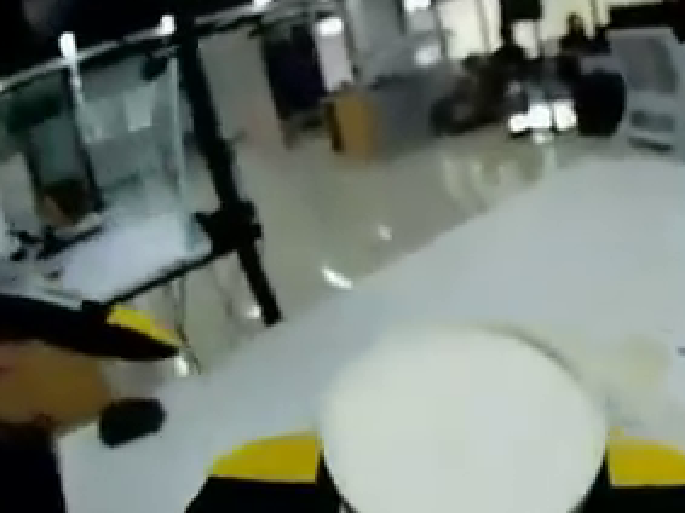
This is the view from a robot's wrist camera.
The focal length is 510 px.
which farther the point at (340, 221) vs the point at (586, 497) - the point at (340, 221)
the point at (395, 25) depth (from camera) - 5.61 meters
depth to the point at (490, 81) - 5.16 meters
